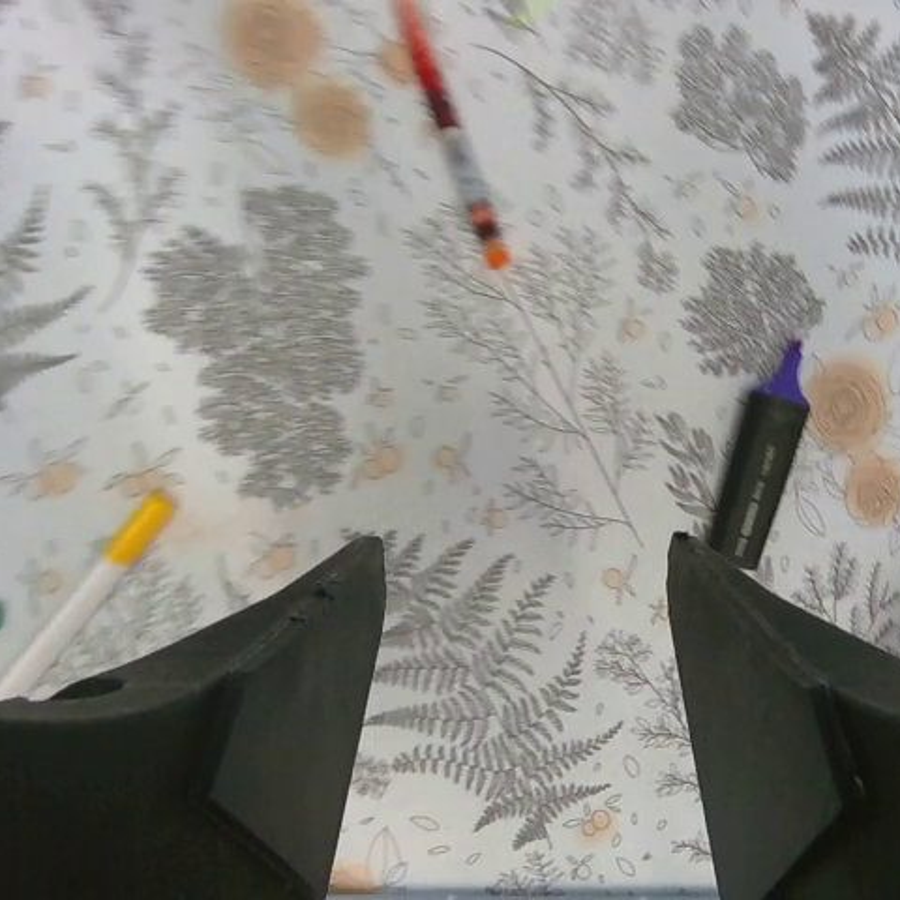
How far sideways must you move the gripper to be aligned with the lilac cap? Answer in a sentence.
The sideways correction needed to align the end effector with the lilac cap is 106 mm right.
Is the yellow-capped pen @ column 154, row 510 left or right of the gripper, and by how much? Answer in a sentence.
The sideways correction needed to align the end effector with the yellow-capped pen @ column 154, row 510 is 150 mm left.
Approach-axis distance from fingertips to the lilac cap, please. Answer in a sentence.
Along where the gripper points, the separation between its tips and the lilac cap is 141 mm.
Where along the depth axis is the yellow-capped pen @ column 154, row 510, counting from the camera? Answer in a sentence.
The z-distance from the camera to the yellow-capped pen @ column 154, row 510 is 292 mm.
